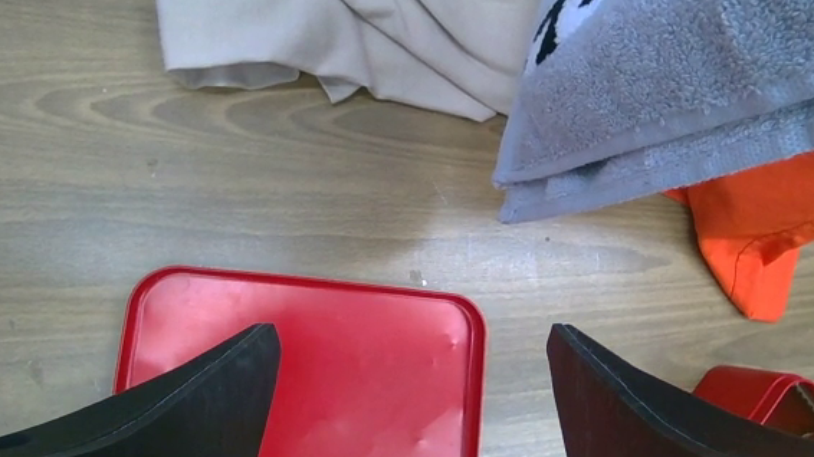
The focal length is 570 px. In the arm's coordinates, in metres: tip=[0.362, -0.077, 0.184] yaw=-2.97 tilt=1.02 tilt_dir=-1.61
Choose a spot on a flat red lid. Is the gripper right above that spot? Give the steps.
Flat red lid: pixel (360, 431)
Spot straight below the gripper: (327, 332)
Offset right in the picture: about 0.019 m
Offset up in the picture: about -0.054 m
Picture right, in the arm's axes = (cos(yaw), sin(yaw)) = (cos(-2.97), sin(-2.97)) = (-0.985, -0.171)
Picture up, in the arm's axes = (-sin(yaw), cos(yaw)) = (0.171, -0.985)
Move = offset right * picture right + offset up * picture up = 0.019 * (-0.985, -0.171) + (-0.054) * (0.171, -0.985) = (-0.028, 0.050) m
Target = tip + move = (0.362, -0.077) + (-0.028, 0.050) = (0.334, -0.027) m
Distance to move = sqrt((-0.028)^2 + 0.050^2) = 0.057 m
Lined up (within 0.02 m)? 0.057 >= 0.02, so no
